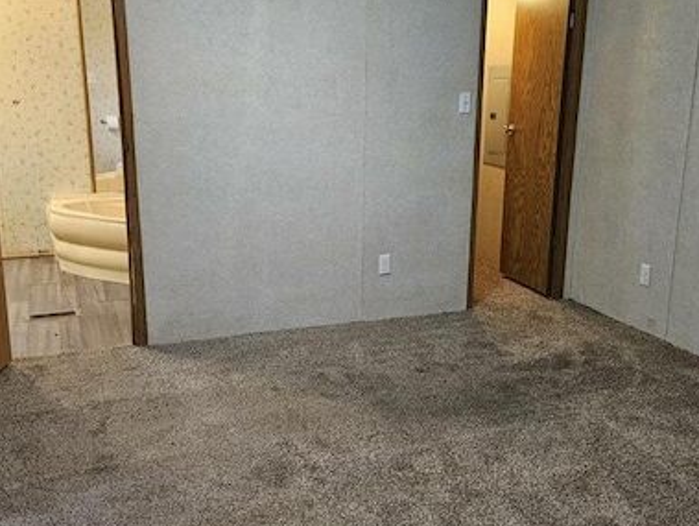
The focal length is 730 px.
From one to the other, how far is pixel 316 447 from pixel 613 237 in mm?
2313

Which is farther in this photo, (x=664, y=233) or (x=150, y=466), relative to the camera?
(x=664, y=233)

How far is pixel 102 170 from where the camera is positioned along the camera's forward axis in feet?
19.4

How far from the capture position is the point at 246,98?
3.70 metres

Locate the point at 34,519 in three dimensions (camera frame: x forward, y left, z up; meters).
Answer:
(2.35, 0.98, -0.80)

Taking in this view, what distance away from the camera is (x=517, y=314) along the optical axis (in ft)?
14.2

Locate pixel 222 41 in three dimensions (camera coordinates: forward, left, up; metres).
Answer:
(3.60, 0.62, 1.08)

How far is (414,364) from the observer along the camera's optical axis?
3592mm

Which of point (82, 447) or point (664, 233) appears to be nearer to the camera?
point (82, 447)

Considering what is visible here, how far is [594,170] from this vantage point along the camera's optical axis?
4.27m

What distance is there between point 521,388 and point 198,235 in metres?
1.77

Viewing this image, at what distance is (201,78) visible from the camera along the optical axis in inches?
142

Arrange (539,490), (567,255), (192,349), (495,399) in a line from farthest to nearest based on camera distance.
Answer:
(567,255) > (192,349) > (495,399) > (539,490)

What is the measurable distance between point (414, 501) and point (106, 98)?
4.44 m

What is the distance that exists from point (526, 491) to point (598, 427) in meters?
0.62

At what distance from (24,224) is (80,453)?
11.3 feet

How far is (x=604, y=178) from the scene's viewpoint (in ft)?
13.8

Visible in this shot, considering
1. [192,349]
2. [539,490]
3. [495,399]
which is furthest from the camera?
[192,349]

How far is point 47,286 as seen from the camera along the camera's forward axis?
4.96 metres

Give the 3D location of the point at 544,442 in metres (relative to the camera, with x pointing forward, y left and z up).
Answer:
(2.82, -0.76, -0.69)

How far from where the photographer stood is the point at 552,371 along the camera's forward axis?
3.49m

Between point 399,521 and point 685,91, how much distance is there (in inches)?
101

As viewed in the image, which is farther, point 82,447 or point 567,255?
point 567,255
